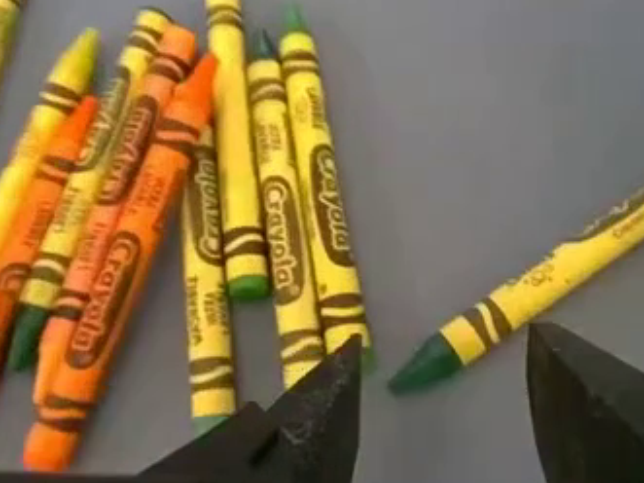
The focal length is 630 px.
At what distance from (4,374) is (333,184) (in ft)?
0.265

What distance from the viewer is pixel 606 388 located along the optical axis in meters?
0.074

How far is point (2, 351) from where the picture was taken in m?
0.138

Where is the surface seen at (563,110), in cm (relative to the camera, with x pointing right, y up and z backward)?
(5.5, 3.0, -14.0)

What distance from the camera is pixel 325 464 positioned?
7.4 cm

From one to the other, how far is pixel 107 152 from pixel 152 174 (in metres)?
0.019

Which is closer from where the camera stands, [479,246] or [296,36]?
[479,246]

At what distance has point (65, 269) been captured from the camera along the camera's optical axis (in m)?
0.140

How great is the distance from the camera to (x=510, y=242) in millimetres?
131

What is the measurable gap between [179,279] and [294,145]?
0.127ft

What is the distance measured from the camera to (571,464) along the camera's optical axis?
0.265 feet

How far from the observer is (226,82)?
149 millimetres

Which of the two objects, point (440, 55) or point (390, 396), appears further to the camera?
point (440, 55)

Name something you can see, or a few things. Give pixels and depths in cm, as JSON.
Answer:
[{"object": "green crayon", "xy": [576, 254], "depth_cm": 12.1}, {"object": "worktop", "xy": [524, 45], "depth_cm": 14.8}]

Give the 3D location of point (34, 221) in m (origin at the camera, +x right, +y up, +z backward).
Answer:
(-0.064, 0.005, -0.145)

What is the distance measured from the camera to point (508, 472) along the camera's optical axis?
0.376 feet

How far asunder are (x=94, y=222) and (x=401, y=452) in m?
0.081
